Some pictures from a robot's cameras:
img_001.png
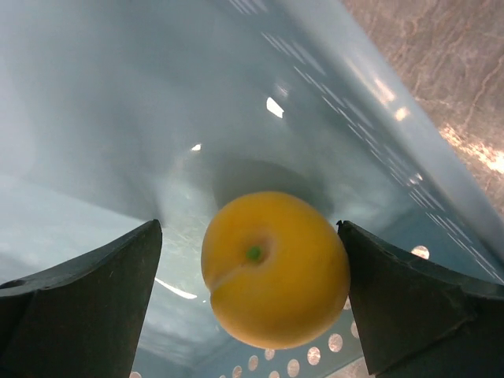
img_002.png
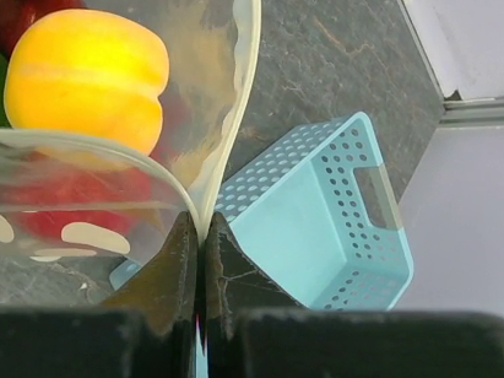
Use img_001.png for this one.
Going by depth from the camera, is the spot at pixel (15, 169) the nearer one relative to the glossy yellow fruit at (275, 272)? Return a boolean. False
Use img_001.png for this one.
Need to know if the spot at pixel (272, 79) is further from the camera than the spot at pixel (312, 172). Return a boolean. False
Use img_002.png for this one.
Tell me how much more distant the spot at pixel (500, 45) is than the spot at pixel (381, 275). Roughly 136 millimetres
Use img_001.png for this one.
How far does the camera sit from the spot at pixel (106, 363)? Roughly 94 millimetres
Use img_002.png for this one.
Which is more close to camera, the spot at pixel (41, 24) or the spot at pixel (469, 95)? The spot at pixel (41, 24)
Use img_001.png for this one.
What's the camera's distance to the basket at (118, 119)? Roughly 127 millimetres
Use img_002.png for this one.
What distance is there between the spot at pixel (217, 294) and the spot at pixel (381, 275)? Roughly 511 millimetres
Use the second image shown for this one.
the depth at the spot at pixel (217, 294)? Roughly 85 millimetres
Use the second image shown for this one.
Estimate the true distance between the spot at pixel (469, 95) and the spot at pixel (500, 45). Roughly 107 millimetres
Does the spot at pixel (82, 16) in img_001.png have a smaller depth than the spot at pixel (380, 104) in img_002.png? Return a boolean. True
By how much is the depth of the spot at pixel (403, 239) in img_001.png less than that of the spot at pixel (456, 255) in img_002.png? 483 millimetres
